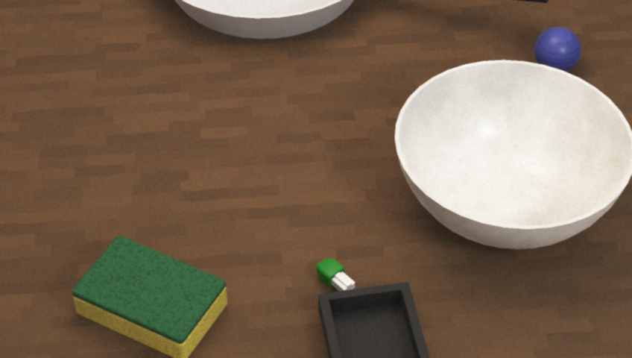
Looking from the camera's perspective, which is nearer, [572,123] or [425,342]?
[425,342]

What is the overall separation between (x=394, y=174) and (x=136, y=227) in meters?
0.226

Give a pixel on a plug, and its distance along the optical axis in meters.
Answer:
(334, 275), 1.018 meters

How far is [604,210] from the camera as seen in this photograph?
3.256ft

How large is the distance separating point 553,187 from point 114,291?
0.381 metres

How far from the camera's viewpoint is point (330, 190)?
1.099 metres

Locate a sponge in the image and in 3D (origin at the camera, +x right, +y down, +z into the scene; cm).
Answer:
(150,297), at (-12.6, 9.0, 98.3)

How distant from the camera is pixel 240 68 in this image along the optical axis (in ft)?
3.964

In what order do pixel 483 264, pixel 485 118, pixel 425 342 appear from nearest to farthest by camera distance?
pixel 425 342
pixel 483 264
pixel 485 118

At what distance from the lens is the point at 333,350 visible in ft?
3.147

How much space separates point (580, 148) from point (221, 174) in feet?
1.013

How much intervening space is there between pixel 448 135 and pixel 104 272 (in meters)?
0.319

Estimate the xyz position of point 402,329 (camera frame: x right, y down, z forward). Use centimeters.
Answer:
(6.7, 11.6, 99.3)

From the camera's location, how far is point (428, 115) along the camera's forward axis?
1.094 m

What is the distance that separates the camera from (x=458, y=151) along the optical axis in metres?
1.112

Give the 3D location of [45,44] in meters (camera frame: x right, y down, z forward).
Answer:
(-0.260, -0.129, 1.233)

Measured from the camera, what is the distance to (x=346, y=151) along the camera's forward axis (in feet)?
3.714

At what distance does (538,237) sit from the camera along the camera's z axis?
0.982 meters
